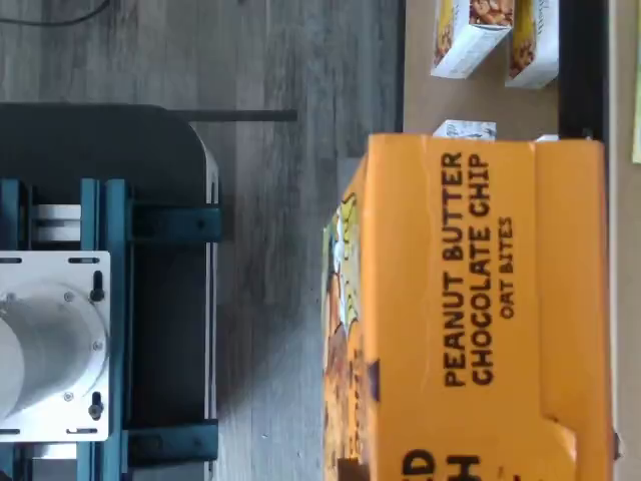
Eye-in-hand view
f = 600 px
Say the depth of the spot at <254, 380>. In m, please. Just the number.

1.006

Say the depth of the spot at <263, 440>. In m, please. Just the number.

1.001

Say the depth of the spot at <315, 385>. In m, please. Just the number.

1.008

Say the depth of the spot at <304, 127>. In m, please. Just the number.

1.031

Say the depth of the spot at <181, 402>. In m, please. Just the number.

0.676

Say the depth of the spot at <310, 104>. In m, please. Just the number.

1.034

